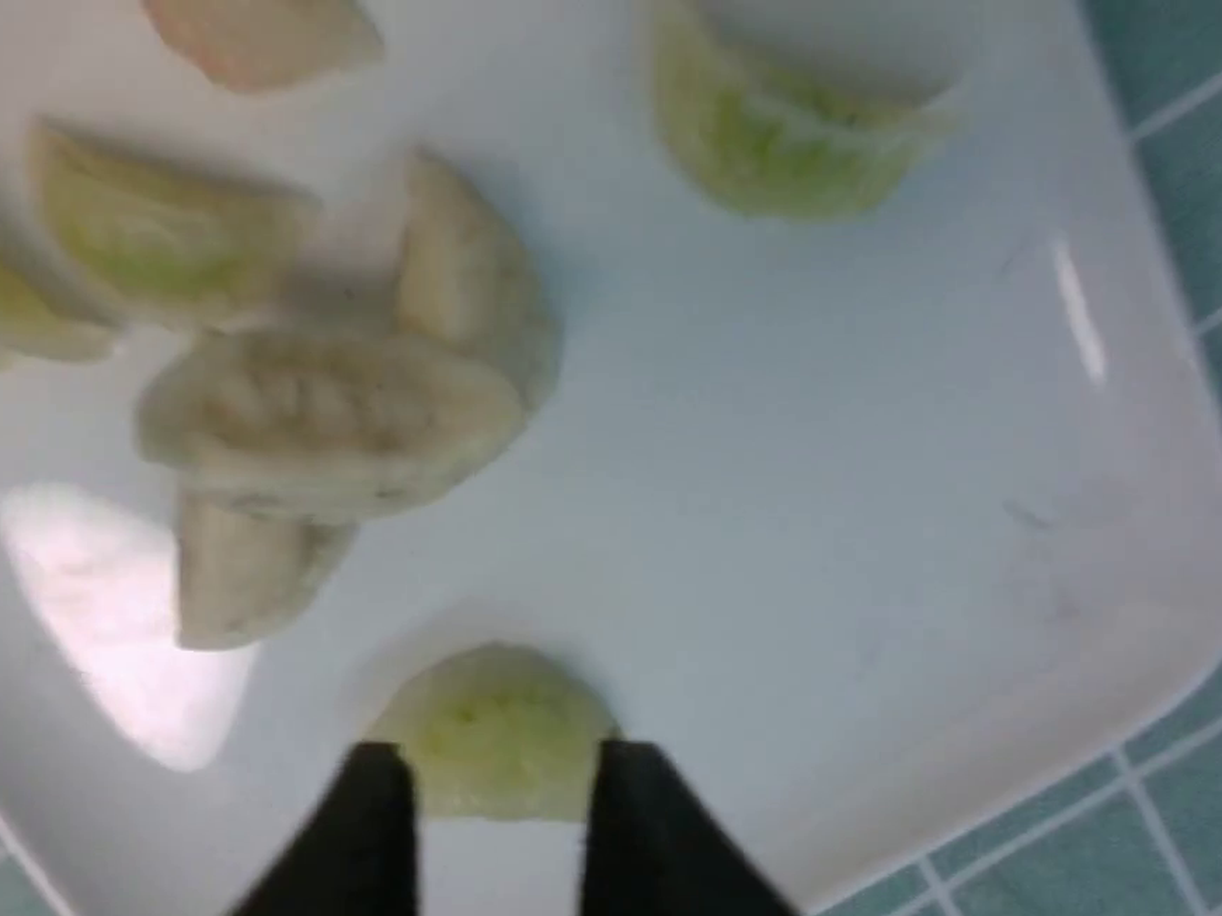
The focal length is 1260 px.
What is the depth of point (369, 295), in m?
0.230
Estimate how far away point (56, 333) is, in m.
0.225
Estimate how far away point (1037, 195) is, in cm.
23.6
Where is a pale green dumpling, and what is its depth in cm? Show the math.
Pixel: (495, 724)
Opposite edges: (374, 728), (612, 735)
Apparent span = sqrt((612 - 374)^2 + (735 - 728)^2) = 238 px
Physical span: about 4.8 cm
Depth = focal length * physical span / apparent span = 1260 * 4.8 / 238 = 25.4 cm
